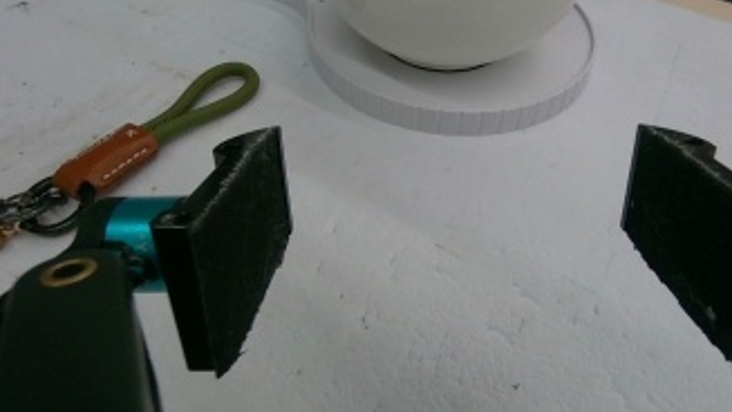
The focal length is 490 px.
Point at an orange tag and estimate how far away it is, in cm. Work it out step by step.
Position in the image: (126, 148)
Opposite edges: (94, 146), (116, 180)
Span in pixels = sqrt((116 - 94)^2 + (180 - 146)^2) = 40 px
True span: about 1.8 cm
Distance from the camera = focal length * true span / span in pixels = 490 * 1.8 / 40 = 22.1 cm
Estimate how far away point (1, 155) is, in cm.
21.7
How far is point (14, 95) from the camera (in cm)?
24.4
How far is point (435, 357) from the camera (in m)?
0.17
